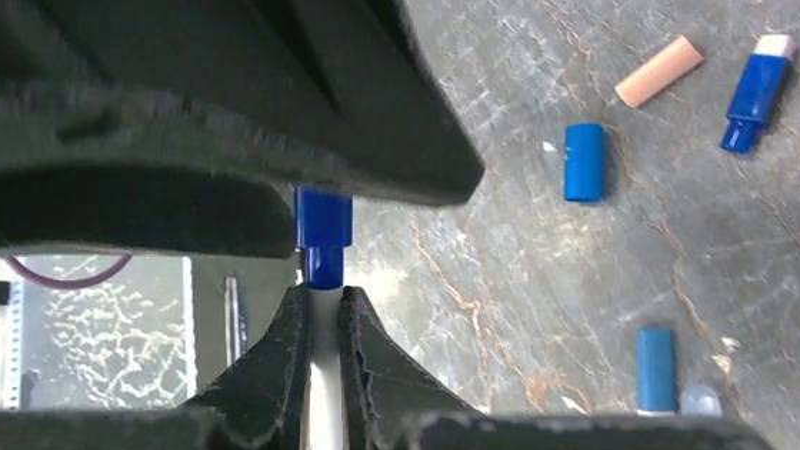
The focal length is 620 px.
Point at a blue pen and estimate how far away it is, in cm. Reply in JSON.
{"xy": [769, 63], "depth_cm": 20.7}
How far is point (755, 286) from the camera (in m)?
0.214
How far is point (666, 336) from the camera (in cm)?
22.8
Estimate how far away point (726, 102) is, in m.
0.227
